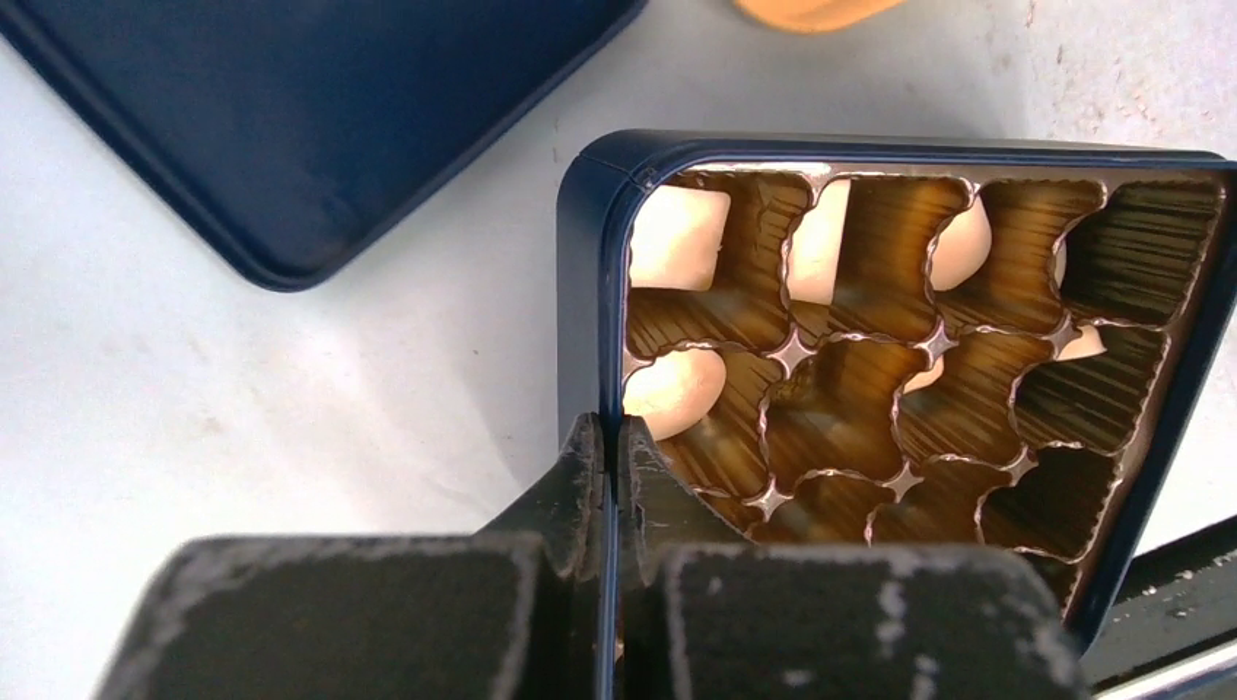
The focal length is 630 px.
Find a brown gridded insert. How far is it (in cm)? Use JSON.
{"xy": [826, 458], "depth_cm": 20.4}
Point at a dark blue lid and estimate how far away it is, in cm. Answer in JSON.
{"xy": [293, 113], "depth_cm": 21.8}
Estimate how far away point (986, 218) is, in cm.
18.8
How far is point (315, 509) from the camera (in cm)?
26.0
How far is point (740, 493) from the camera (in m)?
0.187
